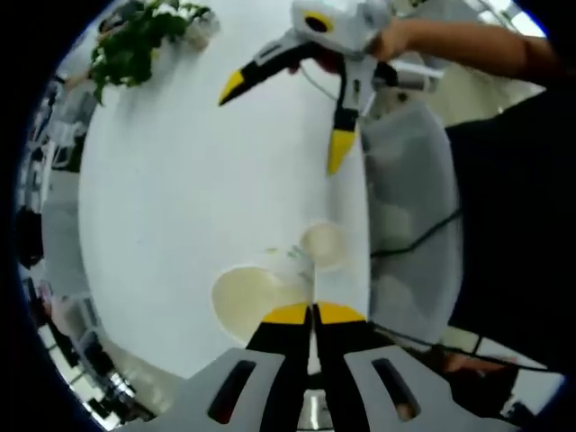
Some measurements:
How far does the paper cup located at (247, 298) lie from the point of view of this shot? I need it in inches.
About 4.0 inches.
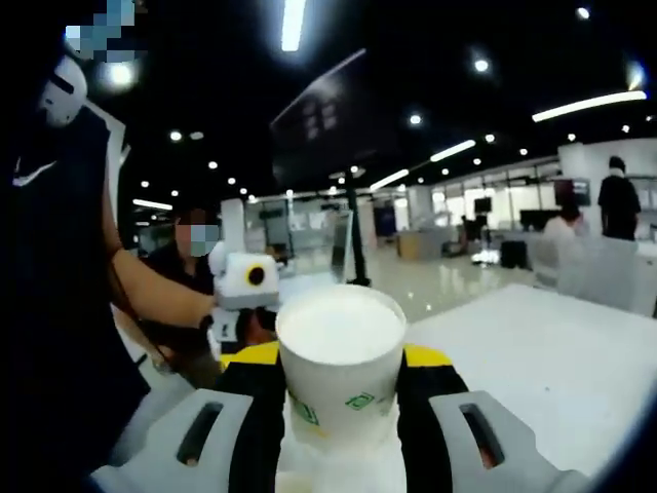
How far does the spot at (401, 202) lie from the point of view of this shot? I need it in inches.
About 228.9 inches.
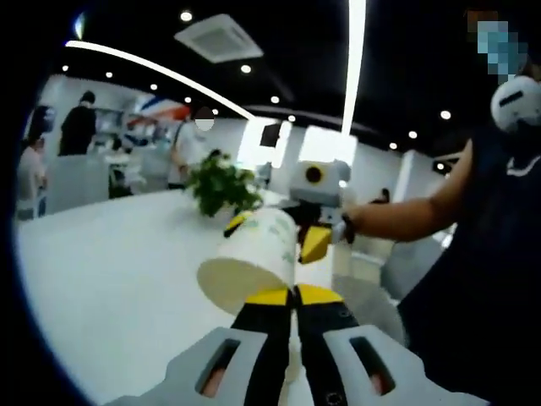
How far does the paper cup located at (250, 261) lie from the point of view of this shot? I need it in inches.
About 3.8 inches.
